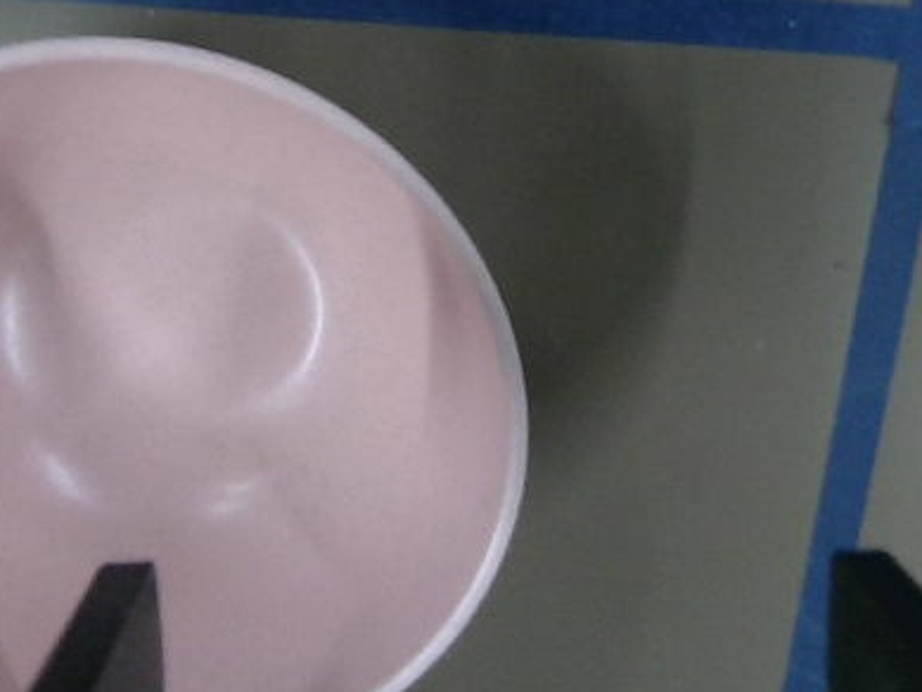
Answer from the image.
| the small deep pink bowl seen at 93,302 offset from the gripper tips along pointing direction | 0.060 meters |
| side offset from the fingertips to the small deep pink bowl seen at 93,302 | left 0.074 meters |
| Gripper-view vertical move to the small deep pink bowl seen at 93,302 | up |
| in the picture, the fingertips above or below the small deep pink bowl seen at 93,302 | below |
